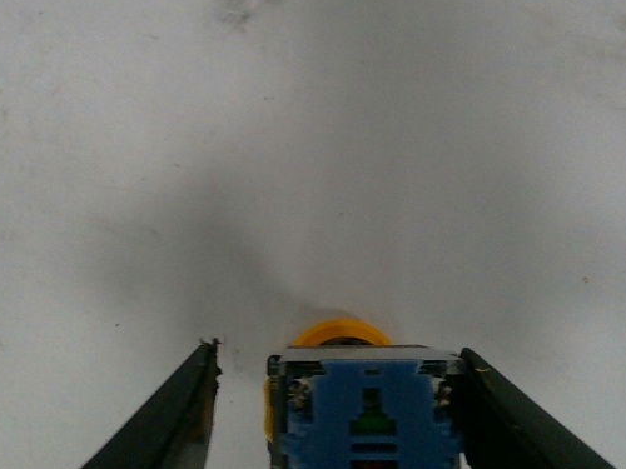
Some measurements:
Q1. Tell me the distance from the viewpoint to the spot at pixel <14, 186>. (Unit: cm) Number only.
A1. 16.1

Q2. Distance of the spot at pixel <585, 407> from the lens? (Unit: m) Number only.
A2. 0.157

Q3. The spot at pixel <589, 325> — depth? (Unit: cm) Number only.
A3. 16.1

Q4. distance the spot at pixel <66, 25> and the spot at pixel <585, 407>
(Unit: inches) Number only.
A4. 8.4

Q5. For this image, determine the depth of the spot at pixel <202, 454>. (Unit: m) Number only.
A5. 0.089

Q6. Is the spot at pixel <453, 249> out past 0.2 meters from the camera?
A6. no

